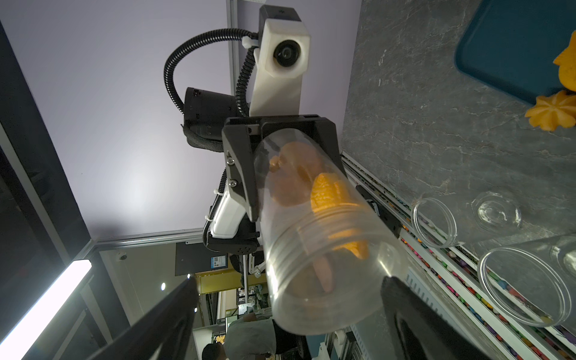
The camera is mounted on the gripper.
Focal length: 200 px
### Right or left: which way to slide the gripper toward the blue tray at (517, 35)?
right

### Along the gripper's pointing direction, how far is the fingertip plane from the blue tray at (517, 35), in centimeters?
about 25.5 cm

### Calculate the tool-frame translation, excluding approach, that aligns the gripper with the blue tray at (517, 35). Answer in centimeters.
right by 29.9 cm; up by 12.3 cm

